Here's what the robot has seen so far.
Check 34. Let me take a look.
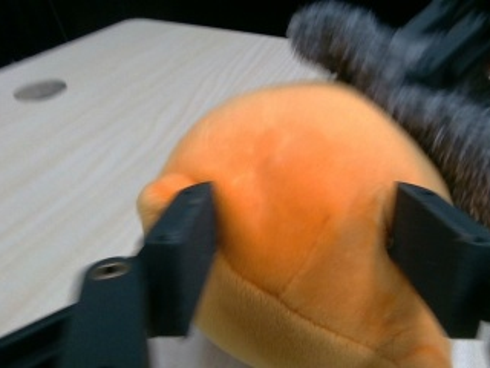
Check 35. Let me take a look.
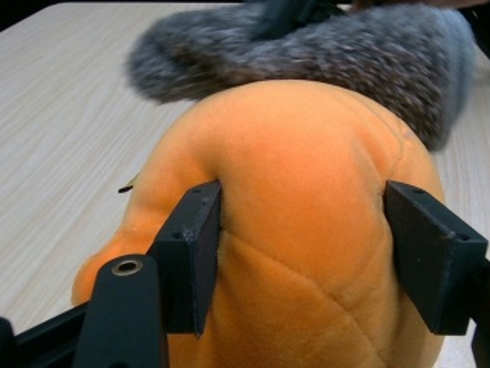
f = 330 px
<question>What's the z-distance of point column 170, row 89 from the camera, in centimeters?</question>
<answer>~13.8 centimetres.</answer>
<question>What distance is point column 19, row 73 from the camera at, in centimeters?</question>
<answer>~38.3 centimetres.</answer>
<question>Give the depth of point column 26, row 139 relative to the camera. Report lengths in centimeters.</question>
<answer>~29.4 centimetres.</answer>
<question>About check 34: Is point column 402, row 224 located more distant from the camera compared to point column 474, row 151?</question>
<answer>No.</answer>
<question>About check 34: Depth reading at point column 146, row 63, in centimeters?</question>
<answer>~41.4 centimetres.</answer>
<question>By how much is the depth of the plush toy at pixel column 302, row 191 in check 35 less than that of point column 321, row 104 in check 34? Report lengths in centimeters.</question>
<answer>3.6 centimetres.</answer>
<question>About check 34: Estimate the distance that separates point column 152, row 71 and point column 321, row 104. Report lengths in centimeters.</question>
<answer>~32.4 centimetres.</answer>
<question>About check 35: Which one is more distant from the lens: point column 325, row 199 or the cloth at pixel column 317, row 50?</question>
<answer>The cloth at pixel column 317, row 50.</answer>
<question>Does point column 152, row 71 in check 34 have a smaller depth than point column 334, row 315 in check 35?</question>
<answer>No.</answer>
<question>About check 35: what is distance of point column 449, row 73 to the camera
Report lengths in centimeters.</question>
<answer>~11.2 centimetres.</answer>
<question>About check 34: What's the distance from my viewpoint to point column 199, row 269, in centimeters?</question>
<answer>~8.2 centimetres.</answer>
